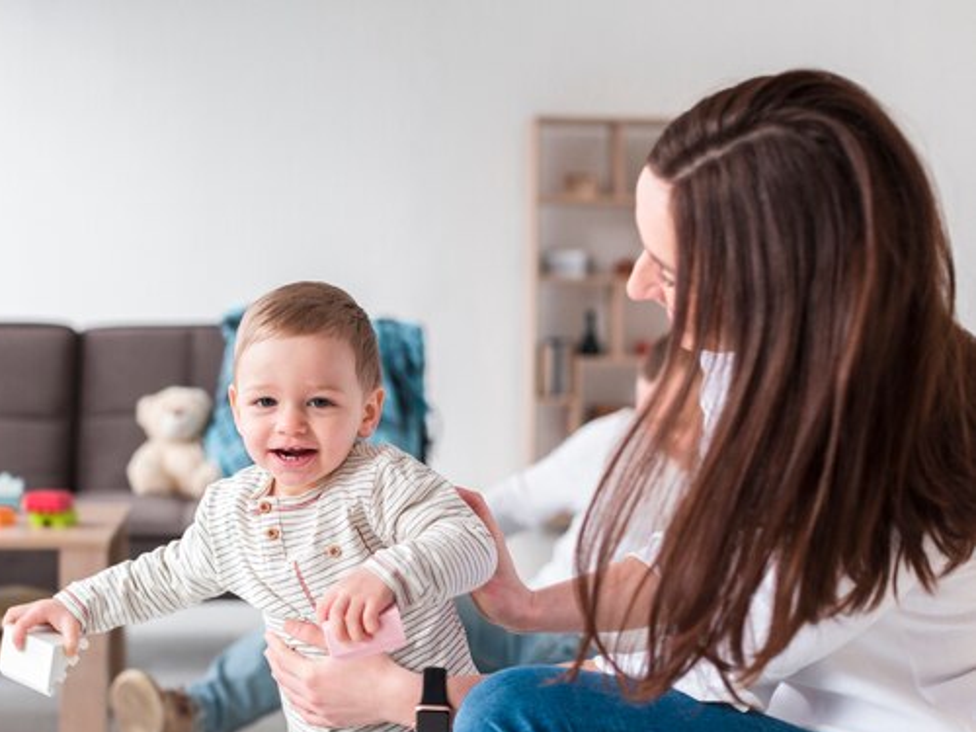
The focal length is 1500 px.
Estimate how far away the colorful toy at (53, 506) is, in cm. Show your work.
Edges: (22, 508), (74, 508)
Real size ≈ 10.7 cm
Size in the image = 74 − 22 = 52 px
Depth = focal length × real size / size in the image = 1500 × 10.7 / 52 = 308.7 cm
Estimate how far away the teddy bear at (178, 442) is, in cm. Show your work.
Edges: (173, 385), (173, 496)
Real size ≈ 29.8 cm
Size in the image = 496 − 385 = 111 px
Depth = focal length × real size / size in the image = 1500 × 29.8 / 111 = 402.7 cm
